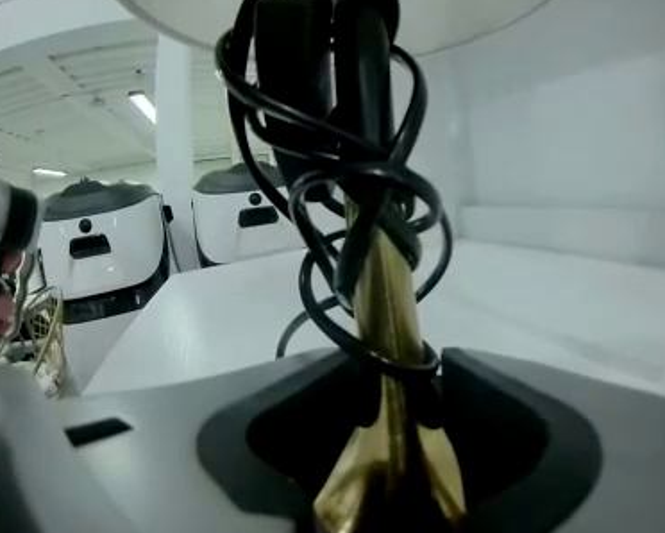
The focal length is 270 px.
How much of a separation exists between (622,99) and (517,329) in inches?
12.80

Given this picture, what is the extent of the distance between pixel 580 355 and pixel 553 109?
1.153 feet

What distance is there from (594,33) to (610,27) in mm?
25

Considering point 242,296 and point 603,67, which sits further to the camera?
point 242,296

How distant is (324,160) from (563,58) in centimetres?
43.2

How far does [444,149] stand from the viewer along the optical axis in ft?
1.489

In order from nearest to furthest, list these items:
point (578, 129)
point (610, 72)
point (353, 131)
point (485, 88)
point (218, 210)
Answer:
point (353, 131) < point (610, 72) < point (578, 129) < point (485, 88) < point (218, 210)

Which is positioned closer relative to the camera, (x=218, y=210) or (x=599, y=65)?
(x=599, y=65)

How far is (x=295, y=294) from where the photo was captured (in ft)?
1.335

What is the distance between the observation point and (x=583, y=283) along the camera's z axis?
0.728 ft

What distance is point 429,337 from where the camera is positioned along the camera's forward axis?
9.30 inches

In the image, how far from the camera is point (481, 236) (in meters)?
0.449

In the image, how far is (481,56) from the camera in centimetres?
34.4

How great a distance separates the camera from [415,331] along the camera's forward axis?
9.3cm

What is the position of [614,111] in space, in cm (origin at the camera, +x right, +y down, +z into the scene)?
(35.1, -18.4, 18.7)

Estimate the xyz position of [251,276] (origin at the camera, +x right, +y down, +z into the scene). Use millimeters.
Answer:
(-156, 21, 528)

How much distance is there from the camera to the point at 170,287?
530mm

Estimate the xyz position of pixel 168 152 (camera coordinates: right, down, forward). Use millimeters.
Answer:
(-1105, -689, 1604)

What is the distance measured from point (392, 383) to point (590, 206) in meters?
0.389

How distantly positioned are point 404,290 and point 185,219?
1825mm

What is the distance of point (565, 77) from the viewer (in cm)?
22.9

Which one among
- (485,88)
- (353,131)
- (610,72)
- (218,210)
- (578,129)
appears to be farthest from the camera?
(218,210)

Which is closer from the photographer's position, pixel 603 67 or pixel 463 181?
pixel 603 67
